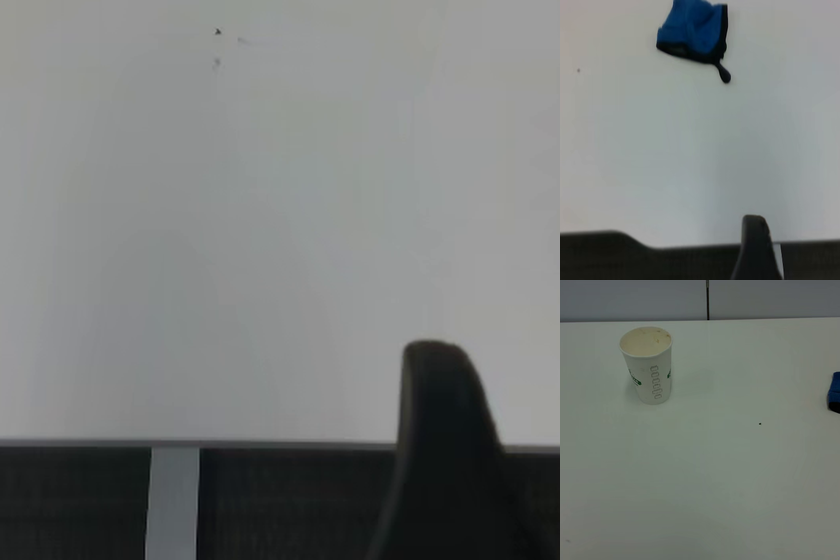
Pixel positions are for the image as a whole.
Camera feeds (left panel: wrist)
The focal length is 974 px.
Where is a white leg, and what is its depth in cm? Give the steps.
Location: (171, 503)
Opposite edges: (149, 503), (196, 505)
Size in pixels = √((196 − 149)² + (505 − 503)²) = 47 px
Actual size ≈ 6.1 cm
Depth = focal length × actual size / size in pixels = 974 × 6.1 / 47 = 126.4 cm
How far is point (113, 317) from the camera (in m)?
0.499
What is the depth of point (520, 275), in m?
0.498
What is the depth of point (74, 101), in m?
0.557
